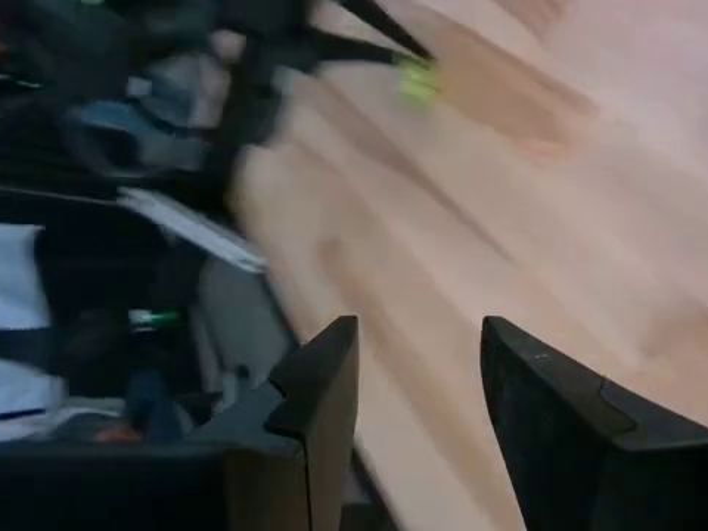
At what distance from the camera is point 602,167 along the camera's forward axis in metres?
0.221

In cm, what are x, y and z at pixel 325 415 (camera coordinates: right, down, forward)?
(-0.4, 2.1, 6.8)

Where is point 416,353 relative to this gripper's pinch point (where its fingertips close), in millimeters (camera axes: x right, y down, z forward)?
(23, 39, 204)

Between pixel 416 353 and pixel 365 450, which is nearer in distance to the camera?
pixel 416 353

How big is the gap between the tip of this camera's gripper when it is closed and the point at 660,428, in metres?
0.053

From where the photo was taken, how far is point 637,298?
206mm

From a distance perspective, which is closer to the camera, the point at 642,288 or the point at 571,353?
the point at 642,288

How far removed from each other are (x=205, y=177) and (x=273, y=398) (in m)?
0.531

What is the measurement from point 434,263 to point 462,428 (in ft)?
0.332

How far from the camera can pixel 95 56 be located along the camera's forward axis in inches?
9.83

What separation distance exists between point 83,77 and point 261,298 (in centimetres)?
26.4

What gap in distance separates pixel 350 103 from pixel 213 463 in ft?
1.243

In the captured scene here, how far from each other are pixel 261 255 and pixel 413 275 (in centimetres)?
21.8

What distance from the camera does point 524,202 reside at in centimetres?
25.4

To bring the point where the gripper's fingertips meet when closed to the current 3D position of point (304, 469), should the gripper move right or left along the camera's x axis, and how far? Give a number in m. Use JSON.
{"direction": "left", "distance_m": 0.024}

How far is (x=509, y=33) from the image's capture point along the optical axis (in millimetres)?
267

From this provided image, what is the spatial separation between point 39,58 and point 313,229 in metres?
0.219

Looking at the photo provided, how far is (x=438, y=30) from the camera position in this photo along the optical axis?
0.311m

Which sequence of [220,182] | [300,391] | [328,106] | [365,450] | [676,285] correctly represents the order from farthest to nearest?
[220,182] → [328,106] → [365,450] → [676,285] → [300,391]

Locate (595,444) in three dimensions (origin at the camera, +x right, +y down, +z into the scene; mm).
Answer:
(32, 23, 61)

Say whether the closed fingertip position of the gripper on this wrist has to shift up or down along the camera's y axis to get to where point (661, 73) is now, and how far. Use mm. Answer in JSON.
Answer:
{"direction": "up", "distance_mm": 103}

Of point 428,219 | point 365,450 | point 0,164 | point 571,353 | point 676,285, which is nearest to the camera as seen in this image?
point 676,285

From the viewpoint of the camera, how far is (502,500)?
0.255 meters

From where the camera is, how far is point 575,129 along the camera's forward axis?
232mm

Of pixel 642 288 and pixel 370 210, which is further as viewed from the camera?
pixel 370 210

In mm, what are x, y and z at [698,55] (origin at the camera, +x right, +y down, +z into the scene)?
(144, -88, 191)

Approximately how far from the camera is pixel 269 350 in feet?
1.529
